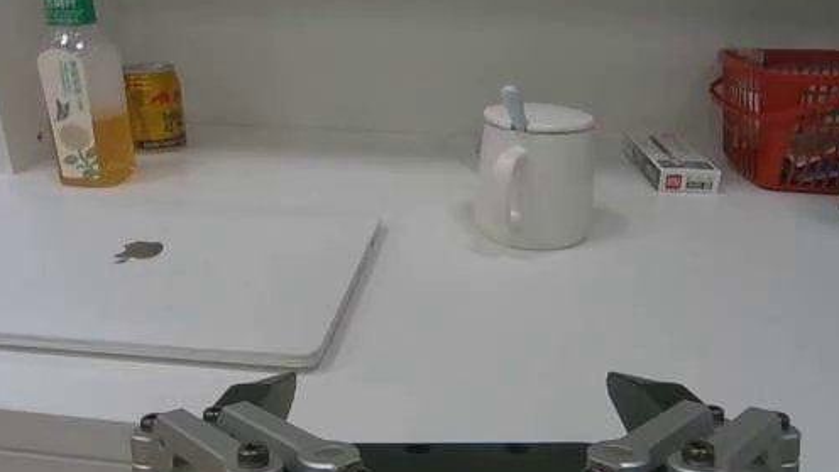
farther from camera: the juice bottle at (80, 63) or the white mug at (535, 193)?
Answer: juice bottle
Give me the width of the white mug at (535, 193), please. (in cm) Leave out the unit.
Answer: 8.5
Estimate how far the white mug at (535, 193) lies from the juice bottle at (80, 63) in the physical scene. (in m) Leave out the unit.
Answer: 0.409
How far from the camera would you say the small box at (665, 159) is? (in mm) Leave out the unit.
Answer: 653
